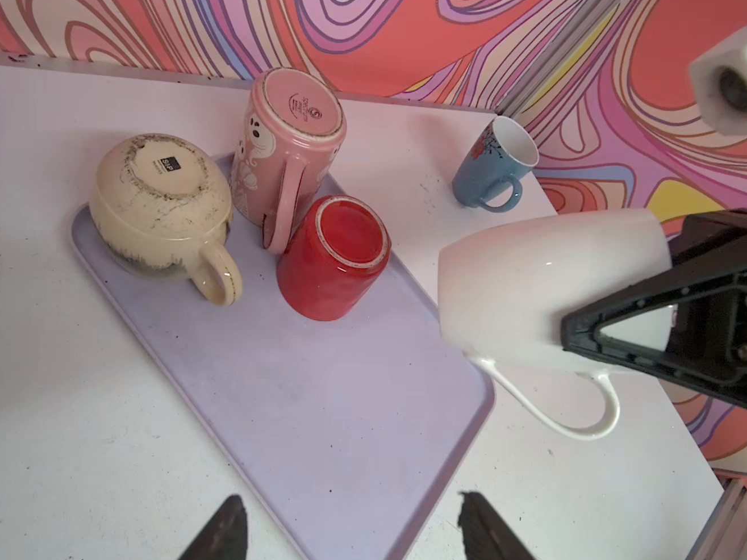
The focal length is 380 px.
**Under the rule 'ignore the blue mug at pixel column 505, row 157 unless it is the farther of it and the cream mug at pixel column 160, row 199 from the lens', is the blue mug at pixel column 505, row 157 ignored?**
No

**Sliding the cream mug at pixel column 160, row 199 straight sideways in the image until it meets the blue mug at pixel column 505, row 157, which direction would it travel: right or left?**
Right

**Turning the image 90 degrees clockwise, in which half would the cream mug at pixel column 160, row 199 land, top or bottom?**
Top

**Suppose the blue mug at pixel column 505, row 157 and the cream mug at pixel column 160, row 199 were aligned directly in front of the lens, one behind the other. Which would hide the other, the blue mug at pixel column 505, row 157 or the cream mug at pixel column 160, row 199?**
The cream mug

